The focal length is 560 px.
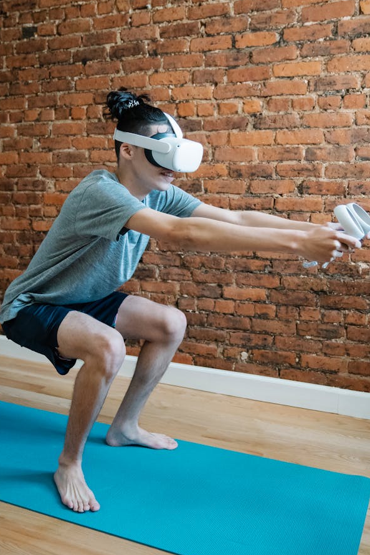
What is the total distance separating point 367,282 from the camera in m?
2.62

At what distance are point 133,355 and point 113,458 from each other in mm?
1079

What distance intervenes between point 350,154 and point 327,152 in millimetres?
105

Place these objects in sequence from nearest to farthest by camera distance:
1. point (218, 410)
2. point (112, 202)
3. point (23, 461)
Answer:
1. point (112, 202)
2. point (23, 461)
3. point (218, 410)

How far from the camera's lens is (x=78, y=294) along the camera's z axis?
212 centimetres

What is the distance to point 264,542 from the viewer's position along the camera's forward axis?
1.71 metres

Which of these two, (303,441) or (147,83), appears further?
(147,83)

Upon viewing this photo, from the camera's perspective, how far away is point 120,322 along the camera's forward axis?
2.25 m

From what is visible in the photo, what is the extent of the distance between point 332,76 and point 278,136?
355 millimetres

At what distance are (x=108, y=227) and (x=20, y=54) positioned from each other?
196 centimetres

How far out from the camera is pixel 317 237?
156cm

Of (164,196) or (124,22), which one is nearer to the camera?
(164,196)

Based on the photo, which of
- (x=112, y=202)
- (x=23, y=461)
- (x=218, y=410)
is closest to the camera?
(x=112, y=202)

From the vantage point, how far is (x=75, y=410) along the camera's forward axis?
1941 mm

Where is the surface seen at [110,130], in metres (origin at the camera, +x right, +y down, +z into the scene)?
(-0.41, -0.81, 3.05)

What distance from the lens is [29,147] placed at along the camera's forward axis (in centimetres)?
330

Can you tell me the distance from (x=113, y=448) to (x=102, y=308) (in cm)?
58

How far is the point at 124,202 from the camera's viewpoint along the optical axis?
1.79 metres

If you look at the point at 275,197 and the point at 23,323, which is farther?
the point at 275,197

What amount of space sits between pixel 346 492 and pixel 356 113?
160 cm

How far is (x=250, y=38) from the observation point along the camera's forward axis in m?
2.66

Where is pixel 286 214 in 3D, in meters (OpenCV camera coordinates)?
(0.49, -0.31, 2.72)

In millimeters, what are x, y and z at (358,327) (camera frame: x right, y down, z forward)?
(819, 235, 2660)
